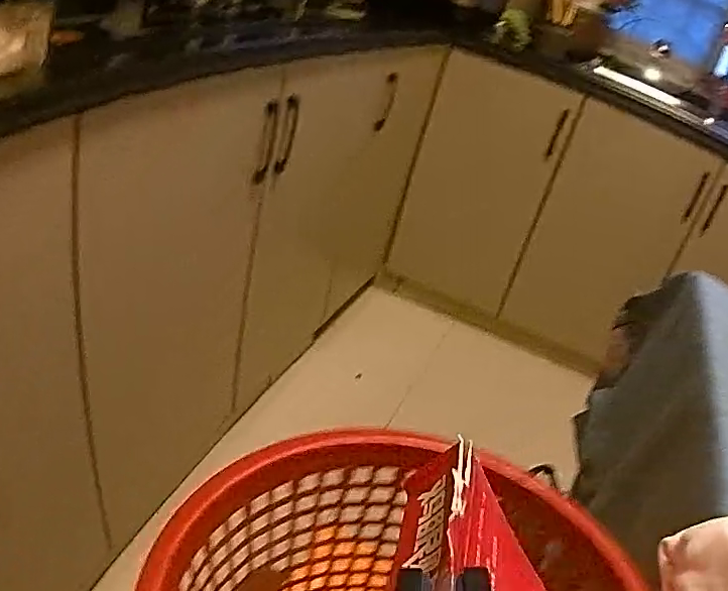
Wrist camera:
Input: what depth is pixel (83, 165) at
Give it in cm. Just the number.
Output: 56.6
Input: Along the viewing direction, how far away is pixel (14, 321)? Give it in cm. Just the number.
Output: 54.9
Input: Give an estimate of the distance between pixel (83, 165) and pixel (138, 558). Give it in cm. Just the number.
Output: 68.9
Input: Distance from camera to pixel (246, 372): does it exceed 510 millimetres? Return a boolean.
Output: True
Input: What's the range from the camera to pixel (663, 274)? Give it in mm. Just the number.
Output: 1471
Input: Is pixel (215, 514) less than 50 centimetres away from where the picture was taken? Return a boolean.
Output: True
